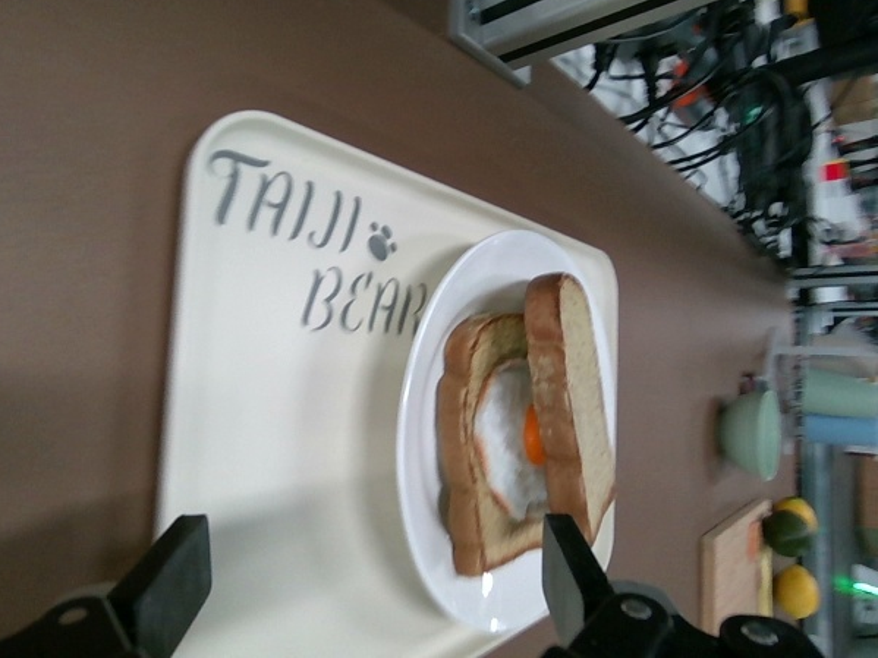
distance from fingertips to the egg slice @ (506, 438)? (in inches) 6.3
